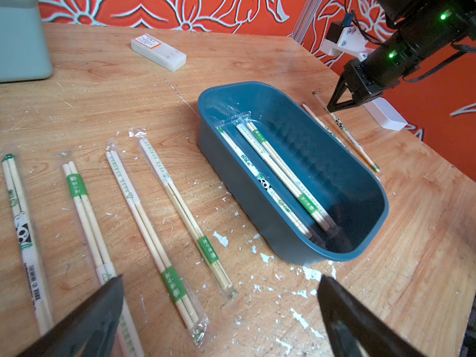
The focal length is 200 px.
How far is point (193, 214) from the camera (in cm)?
23.1
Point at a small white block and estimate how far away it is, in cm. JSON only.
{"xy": [147, 46], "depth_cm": 38.1}
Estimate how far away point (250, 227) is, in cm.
24.2
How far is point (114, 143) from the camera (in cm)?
24.4
